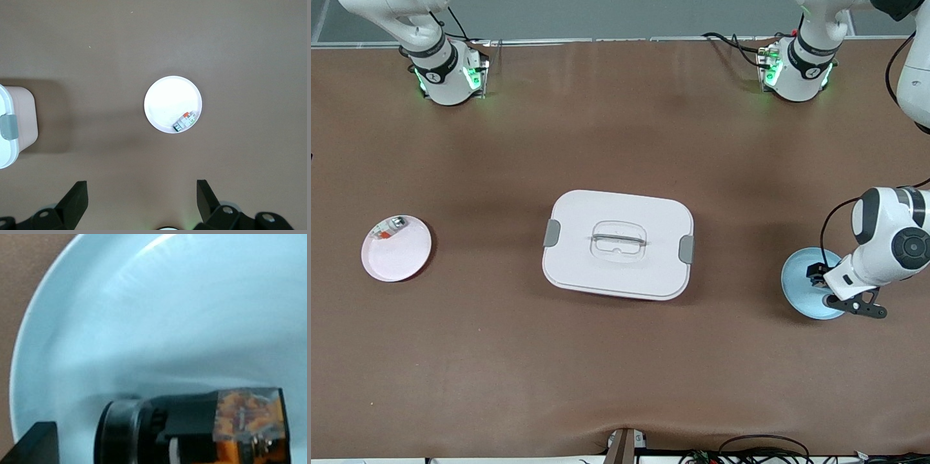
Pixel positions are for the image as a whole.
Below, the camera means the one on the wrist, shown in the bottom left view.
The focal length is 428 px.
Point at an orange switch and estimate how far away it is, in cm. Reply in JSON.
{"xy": [206, 455], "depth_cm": 13.7}
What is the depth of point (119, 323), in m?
0.16
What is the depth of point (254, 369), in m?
0.16
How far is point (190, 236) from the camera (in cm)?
15.0
